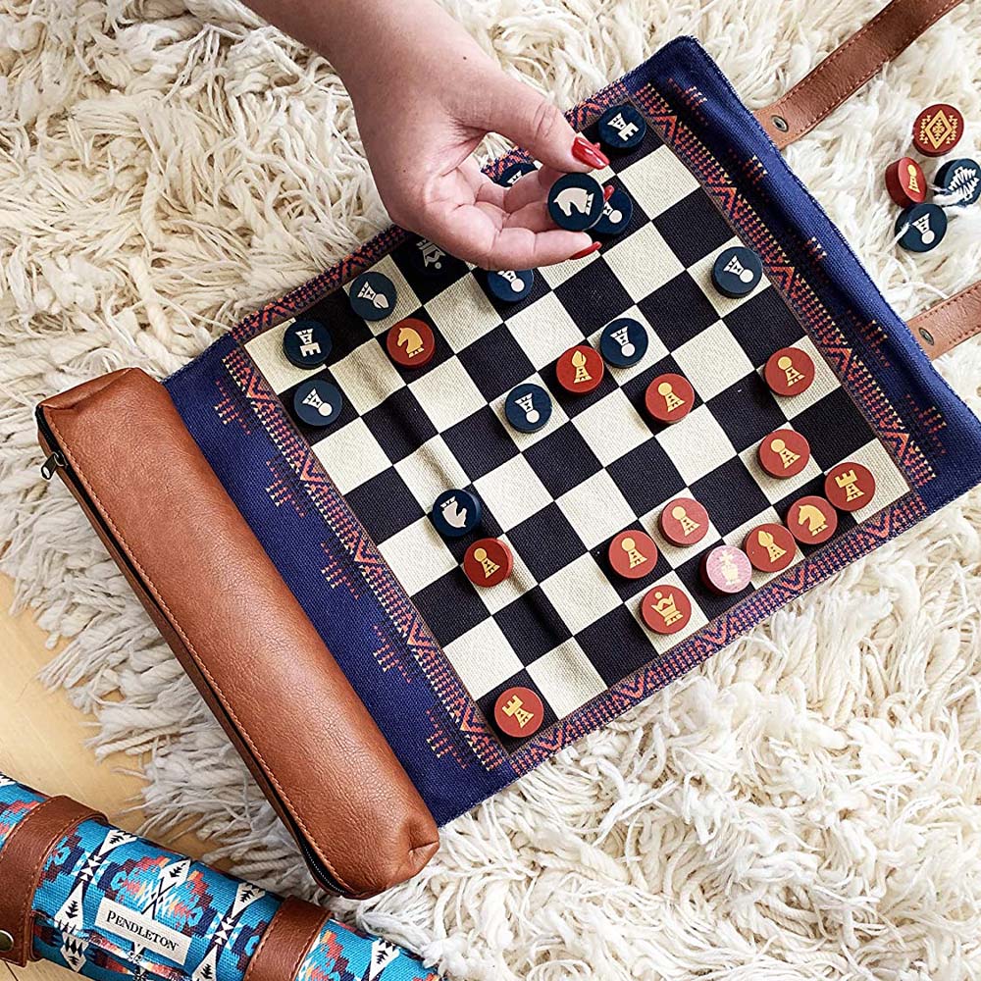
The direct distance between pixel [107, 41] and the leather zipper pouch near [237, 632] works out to thirty-four centimetres.
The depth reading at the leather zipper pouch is seventy-nine centimetres.
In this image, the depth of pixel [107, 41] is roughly eighty-eight centimetres.
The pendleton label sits seventy-nine centimetres from the camera.
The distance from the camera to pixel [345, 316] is eighty-six centimetres.
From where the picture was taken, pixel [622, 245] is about eighty-seven centimetres away.
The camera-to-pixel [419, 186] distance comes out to seventy-eight centimetres.
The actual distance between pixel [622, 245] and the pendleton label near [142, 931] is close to forty-three centimetres.
